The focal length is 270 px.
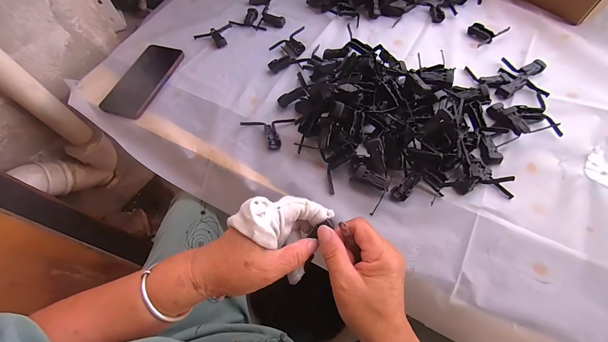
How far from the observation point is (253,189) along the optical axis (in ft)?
1.257

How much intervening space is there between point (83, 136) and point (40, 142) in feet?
0.286

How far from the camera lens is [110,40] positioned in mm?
590

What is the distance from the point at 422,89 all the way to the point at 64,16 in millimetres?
651

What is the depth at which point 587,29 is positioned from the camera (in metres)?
0.501

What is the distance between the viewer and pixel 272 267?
236 millimetres

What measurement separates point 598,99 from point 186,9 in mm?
757

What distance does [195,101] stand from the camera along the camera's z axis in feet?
1.484

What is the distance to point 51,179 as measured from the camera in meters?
0.558

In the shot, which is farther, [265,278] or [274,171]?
[274,171]

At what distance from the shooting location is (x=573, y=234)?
32.8 centimetres

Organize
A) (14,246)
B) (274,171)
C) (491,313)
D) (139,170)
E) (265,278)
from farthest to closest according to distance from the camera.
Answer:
(139,170) → (14,246) → (274,171) → (491,313) → (265,278)

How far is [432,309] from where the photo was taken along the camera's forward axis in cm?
31.9

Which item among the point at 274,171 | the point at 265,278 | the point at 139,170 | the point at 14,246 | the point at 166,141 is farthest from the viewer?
the point at 139,170

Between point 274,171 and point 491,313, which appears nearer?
point 491,313

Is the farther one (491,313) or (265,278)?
(491,313)

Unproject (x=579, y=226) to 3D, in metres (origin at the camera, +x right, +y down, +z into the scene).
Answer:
(0.337, 0.068, 0.332)

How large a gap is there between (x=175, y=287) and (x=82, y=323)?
83 millimetres

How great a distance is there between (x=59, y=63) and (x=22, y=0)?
0.116 m

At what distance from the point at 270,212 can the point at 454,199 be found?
253 mm

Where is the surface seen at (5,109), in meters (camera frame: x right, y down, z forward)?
(-0.550, -0.114, 0.499)

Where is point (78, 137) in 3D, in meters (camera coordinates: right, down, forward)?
(-0.490, -0.072, 0.590)

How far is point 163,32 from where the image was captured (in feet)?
1.816
